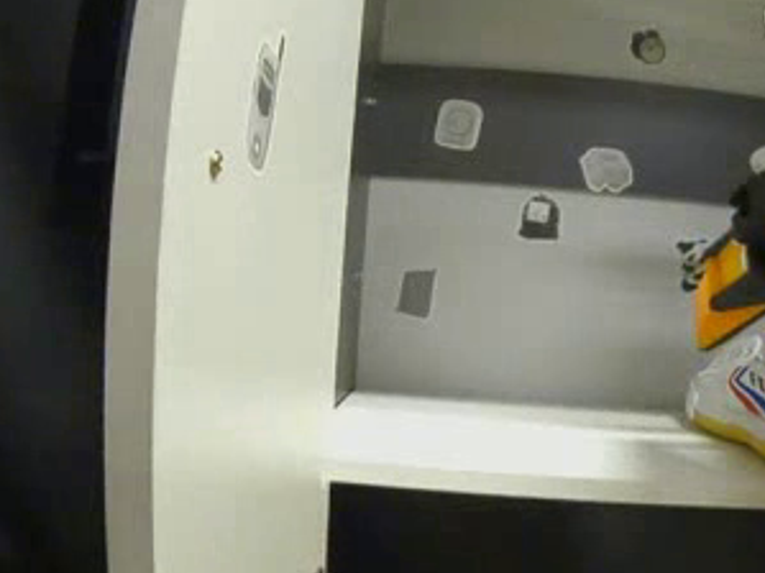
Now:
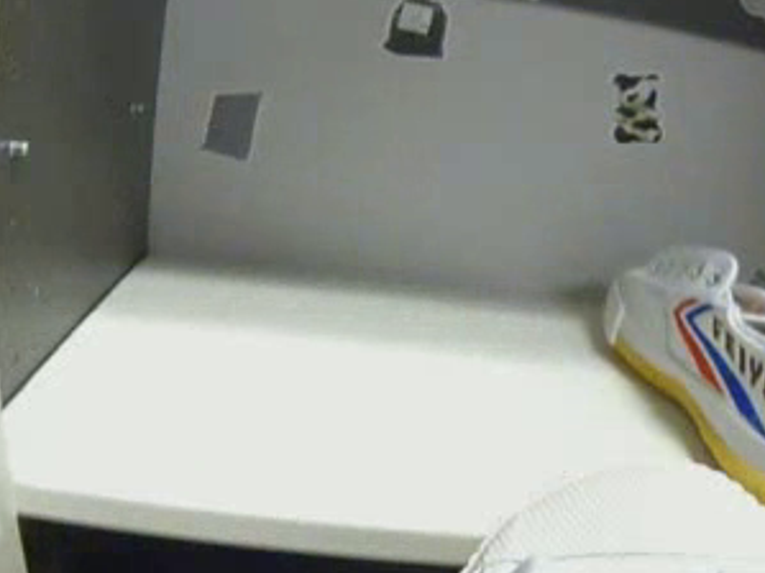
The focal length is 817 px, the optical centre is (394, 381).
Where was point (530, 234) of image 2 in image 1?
[631, 363]
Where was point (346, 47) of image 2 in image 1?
[492, 234]
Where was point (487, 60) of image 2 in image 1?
[588, 239]
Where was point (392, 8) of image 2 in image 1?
[521, 205]
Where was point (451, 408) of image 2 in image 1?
[589, 442]
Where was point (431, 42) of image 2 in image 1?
[549, 228]
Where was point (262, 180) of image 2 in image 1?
[439, 332]
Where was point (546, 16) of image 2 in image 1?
[625, 204]
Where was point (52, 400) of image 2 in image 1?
[335, 434]
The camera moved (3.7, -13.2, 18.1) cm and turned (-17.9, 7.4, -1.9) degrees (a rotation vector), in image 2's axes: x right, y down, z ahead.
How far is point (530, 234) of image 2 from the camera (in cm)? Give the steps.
In image 1: (631, 363)
Lens distortion: too large to triangulate
Depth ≈ 50.0 cm
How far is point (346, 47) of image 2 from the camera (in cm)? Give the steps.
In image 1: (492, 234)
Lens distortion: too large to triangulate
Depth ≈ 43.8 cm
